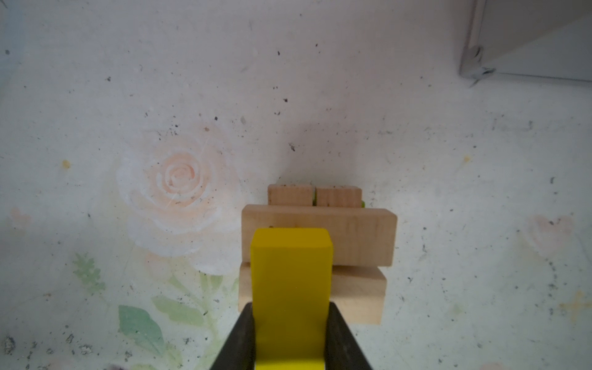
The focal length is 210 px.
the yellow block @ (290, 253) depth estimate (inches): 2.9
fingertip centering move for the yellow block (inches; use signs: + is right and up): 0.0, 1.4
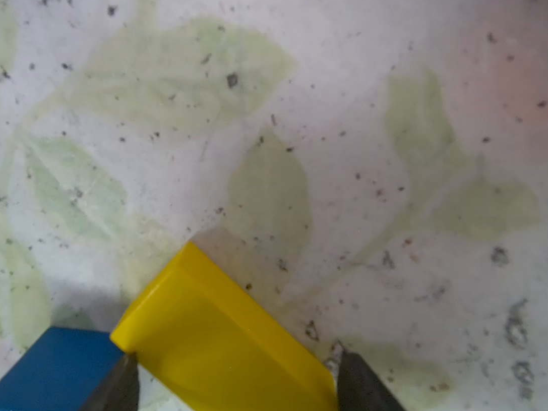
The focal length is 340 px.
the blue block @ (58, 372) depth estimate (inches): 3.8
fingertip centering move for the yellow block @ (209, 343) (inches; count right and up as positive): -0.3, 0.4
